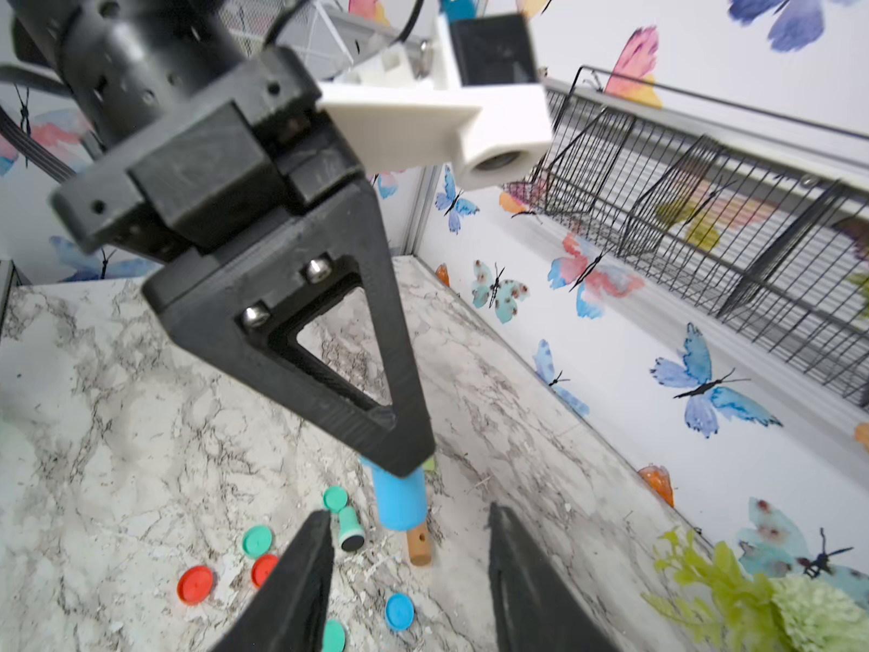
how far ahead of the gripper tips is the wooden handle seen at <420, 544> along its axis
About 16.9 centimetres

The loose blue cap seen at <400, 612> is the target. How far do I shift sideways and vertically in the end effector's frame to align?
Left: 0.2 centimetres / down: 28.3 centimetres

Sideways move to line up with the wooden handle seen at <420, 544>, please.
Right: 1.7 centimetres

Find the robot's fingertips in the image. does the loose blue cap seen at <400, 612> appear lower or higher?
Lower

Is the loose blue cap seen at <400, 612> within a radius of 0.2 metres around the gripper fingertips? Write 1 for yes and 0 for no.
0

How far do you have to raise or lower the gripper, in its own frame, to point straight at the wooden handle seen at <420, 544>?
Down: 25.4 centimetres

